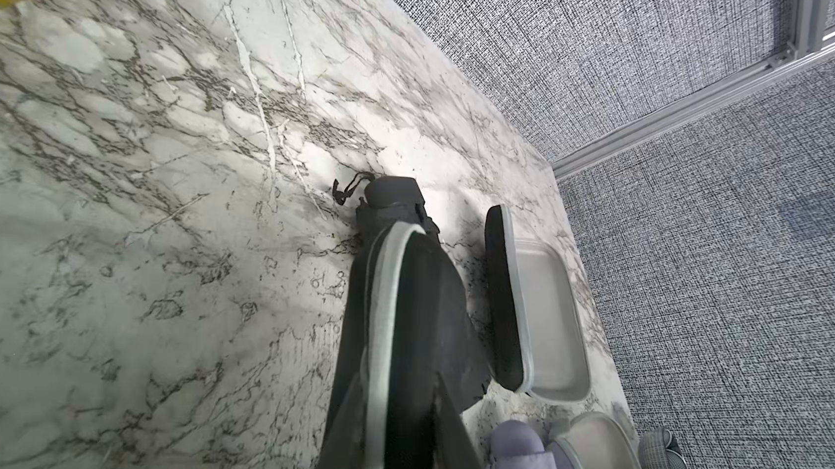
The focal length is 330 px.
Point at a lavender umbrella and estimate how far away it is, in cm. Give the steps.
Position in the image: (516, 456)
Opposite edges: (489, 455), (554, 455)
Span in the image = 554 - 489 = 65 px
True span: about 4.8 cm
Distance = focal length * true span / span in the image = 330 * 4.8 / 65 = 24.4 cm
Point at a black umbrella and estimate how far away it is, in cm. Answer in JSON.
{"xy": [389, 198], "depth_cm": 24.1}
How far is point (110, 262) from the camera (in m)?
0.142
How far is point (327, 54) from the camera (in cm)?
31.7
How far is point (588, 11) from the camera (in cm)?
56.2
